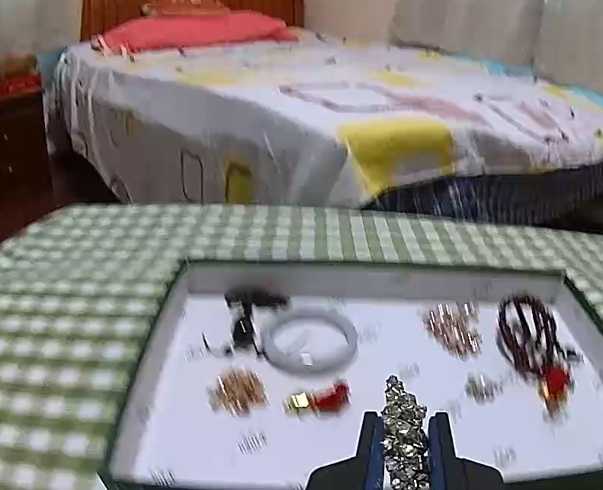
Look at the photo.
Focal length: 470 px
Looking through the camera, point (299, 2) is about two hundred seventy-six centimetres away.
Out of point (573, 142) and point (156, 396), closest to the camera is point (156, 396).
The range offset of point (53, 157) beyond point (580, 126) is one hundred four centimetres.
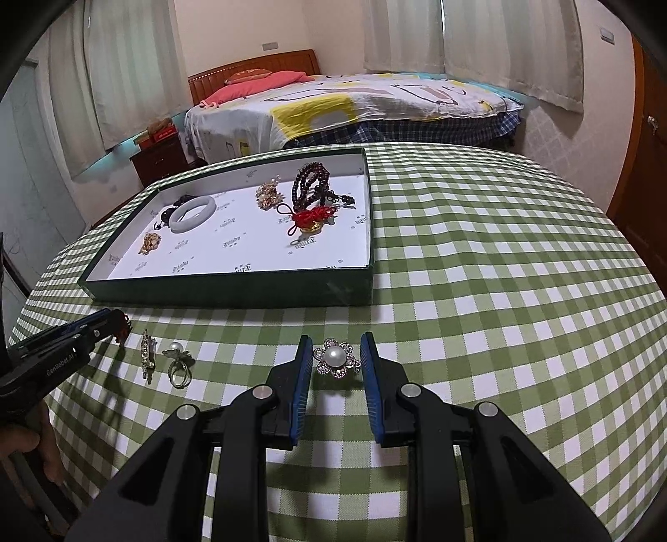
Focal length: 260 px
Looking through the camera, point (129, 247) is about twenty-seven centimetres away.
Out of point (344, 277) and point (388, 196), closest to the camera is point (344, 277).
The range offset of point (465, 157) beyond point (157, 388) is twenty-two centimetres.
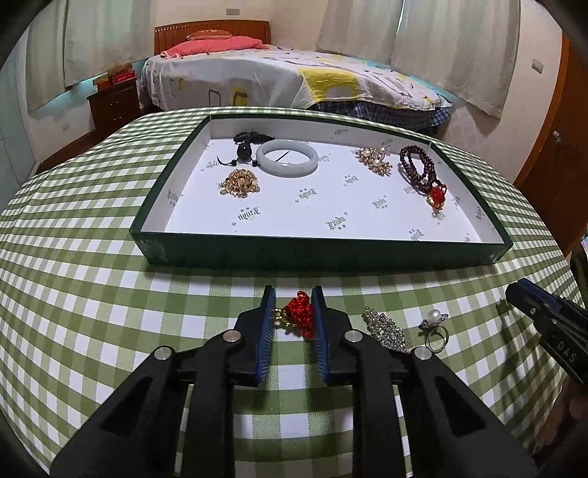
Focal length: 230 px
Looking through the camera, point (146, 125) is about thirty-six centimetres away.
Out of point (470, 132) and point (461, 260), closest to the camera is point (461, 260).
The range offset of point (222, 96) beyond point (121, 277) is fifty-one centimetres.
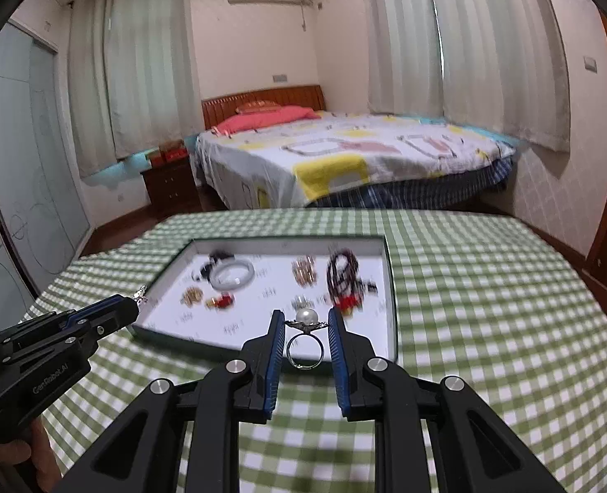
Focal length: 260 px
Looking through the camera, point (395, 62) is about one hundred forty-nine centimetres away.
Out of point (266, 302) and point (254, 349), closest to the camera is point (254, 349).
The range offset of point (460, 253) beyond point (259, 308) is five centimetres.
